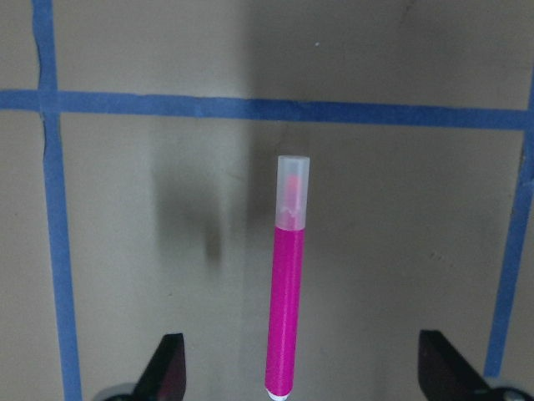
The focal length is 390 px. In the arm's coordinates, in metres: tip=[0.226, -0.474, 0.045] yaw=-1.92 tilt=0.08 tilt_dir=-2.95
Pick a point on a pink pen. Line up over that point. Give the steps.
Pink pen: pixel (294, 167)
Where the gripper would land: (289, 295)
Offset right in the picture ≈ 0.003 m
Offset up in the picture ≈ 0.068 m
Picture right, in the arm's axes = (cos(yaw), sin(yaw)) = (cos(-1.92), sin(-1.92)) = (-0.342, -0.940)
Picture up, in the arm's axes = (-sin(yaw), cos(yaw)) = (0.940, -0.342)
Move = offset right × picture right + offset up × picture up = 0.003 × (-0.342, -0.940) + 0.068 × (0.940, -0.342) = (0.063, -0.026) m
Goal = tip + move = (0.226, -0.474) + (0.063, -0.026) = (0.289, -0.500) m
Length of the move = √(0.063² + (-0.026)²) = 0.068 m
Lined up before moving (within 0.02 m)? 0.068 ≥ 0.02, so no
